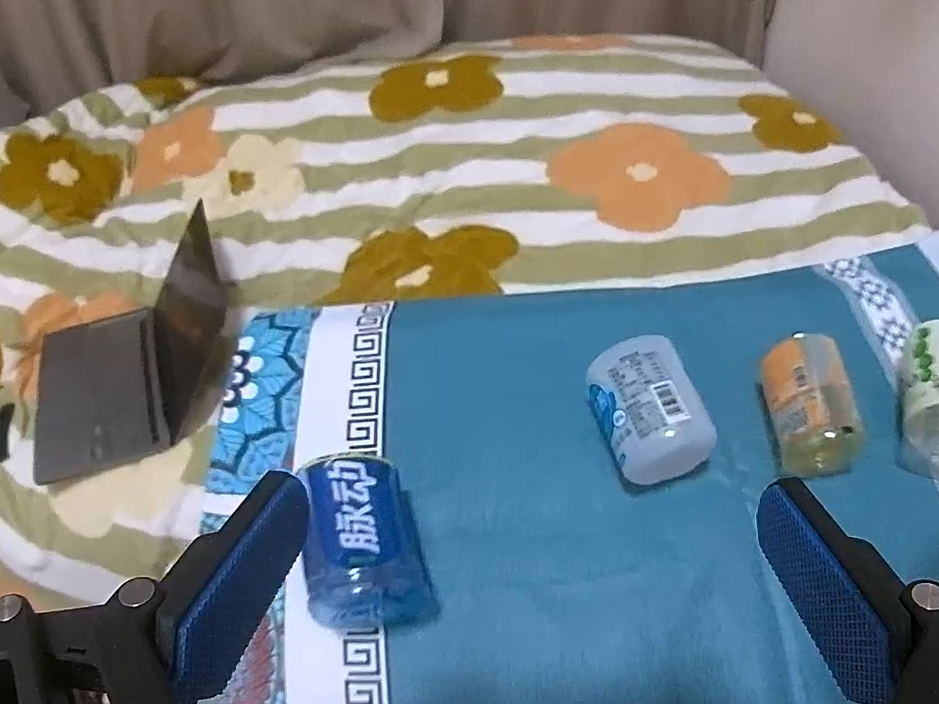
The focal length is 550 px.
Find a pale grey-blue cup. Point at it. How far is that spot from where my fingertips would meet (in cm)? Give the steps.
Where the fingertips would meet: at (536, 466), depth ≈ 13.1 cm
Pale grey-blue cup: at (649, 408), depth ≈ 30.2 cm
Forward = object depth − fingertip depth = 30.2 − 13.1 = 17.1 cm
Right of the fingertips ≈ 6.4 cm
Down from the fingertips ≈ 1.3 cm
Straight-line distance = √(forward² + right² + down²) = √(17.1² + 6.4² + 1.3²) = 18.3 cm
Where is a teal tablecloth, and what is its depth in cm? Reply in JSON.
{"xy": [558, 614], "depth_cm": 28.0}
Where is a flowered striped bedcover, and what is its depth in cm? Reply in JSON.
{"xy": [450, 180], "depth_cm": 83.0}
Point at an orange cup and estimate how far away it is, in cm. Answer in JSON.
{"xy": [809, 415], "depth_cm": 30.4}
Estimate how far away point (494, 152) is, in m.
0.875
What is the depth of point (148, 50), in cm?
101.9
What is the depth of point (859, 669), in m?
0.063
